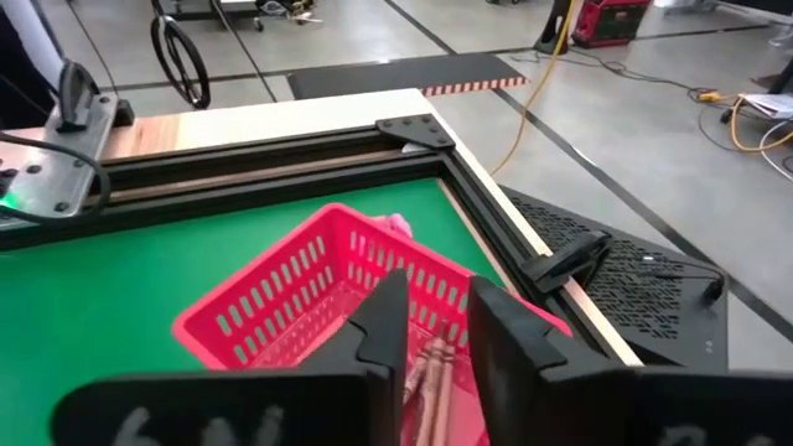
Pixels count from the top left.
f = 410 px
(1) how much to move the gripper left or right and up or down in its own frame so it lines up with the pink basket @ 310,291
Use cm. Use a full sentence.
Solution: To line the gripper up with the pink basket @ 310,291 in its own frame, it should move 6.3 centimetres left and 6.3 centimetres down.
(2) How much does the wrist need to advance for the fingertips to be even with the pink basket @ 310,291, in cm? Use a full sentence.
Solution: The pink basket @ 310,291 lies ahead of the gripper tips, along the gripper axis, by 11.1 centimetres.
